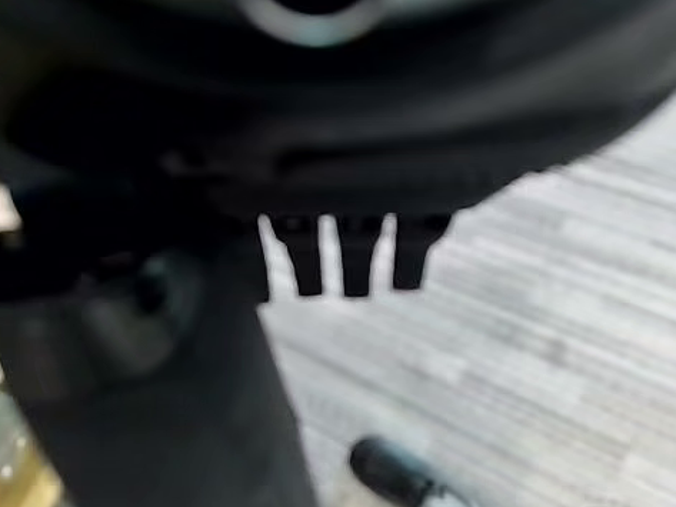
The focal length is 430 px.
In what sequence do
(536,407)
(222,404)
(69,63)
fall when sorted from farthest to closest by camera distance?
(536,407), (222,404), (69,63)

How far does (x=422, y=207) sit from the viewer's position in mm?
73

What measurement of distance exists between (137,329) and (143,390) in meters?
0.010

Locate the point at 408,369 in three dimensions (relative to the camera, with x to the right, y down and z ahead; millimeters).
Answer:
(95, 158, 570)

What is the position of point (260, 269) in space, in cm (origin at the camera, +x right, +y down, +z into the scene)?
(-1.5, 0.3, 8.6)

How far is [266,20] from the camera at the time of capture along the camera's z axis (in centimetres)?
4.8

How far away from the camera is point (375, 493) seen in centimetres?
52.7

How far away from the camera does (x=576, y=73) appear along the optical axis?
0.052 metres

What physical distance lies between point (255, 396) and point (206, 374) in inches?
0.50

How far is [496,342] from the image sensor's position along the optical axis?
55.5 centimetres

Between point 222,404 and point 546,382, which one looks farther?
point 546,382

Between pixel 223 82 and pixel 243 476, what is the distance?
0.226ft

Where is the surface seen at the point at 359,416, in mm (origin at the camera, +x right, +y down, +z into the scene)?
(28, 222, 566)

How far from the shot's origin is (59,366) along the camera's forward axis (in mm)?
63

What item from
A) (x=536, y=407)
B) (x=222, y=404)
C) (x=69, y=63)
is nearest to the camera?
(x=69, y=63)

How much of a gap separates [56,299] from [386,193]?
0.163 feet

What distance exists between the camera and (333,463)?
554 mm

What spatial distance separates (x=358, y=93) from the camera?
0.051 meters

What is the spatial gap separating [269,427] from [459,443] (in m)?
0.511

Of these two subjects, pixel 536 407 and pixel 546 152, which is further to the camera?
pixel 536 407

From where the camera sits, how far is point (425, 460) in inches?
20.58

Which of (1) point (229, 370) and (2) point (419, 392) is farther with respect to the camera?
(2) point (419, 392)

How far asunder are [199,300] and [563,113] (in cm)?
6.0
